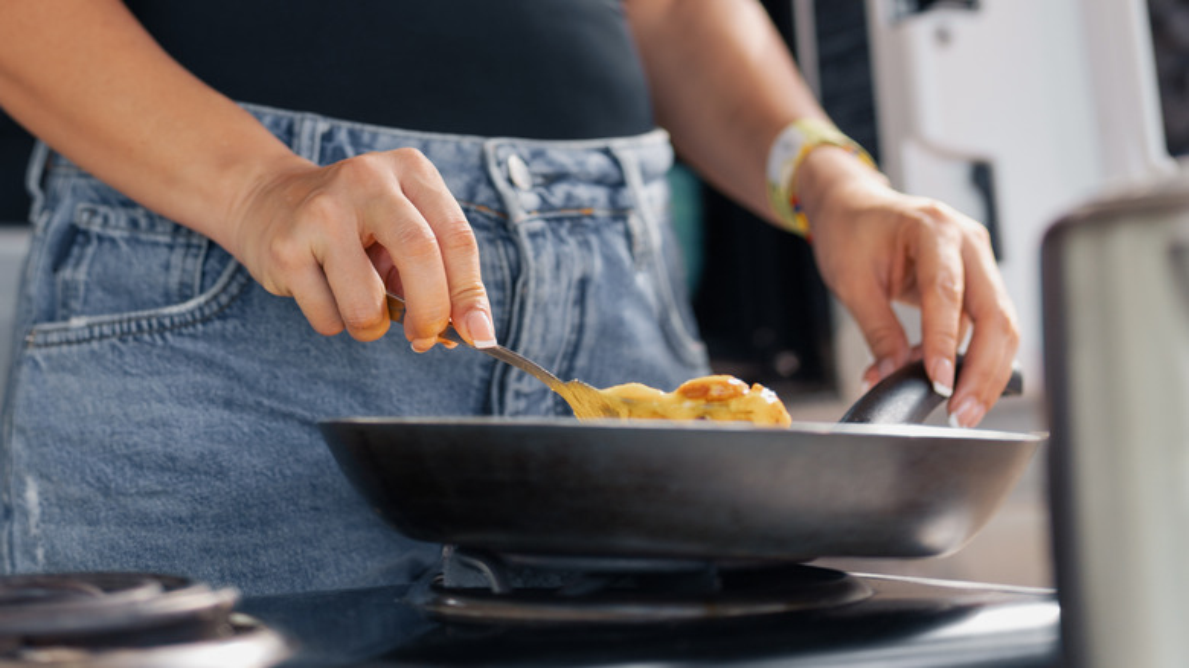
sensor-to-pan rim at (703, 427) distance (centimetres) = 52
the metal utensil at (523, 363) depth from viewpoint (centimetres) = 70
Distance (the jeans waistband at (471, 163), the pan rim at (703, 427)) (centimetres) = 34
measured distance the metal utensil at (523, 363) to the frying pan at (686, 479) (centimetres) = 18
